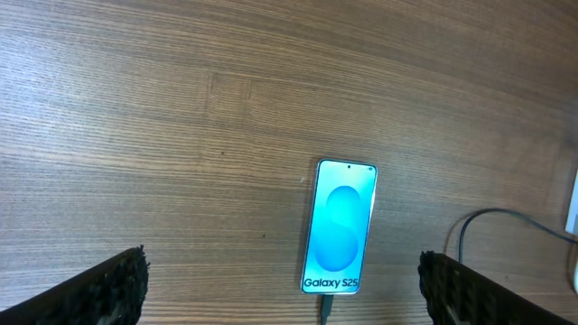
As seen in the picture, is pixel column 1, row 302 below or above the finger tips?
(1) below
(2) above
1

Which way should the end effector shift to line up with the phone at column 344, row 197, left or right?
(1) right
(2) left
1

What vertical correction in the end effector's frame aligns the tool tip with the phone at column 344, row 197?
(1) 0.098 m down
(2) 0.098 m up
1

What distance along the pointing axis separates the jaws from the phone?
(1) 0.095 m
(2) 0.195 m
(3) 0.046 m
2

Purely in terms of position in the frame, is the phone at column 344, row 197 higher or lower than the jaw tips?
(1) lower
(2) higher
2

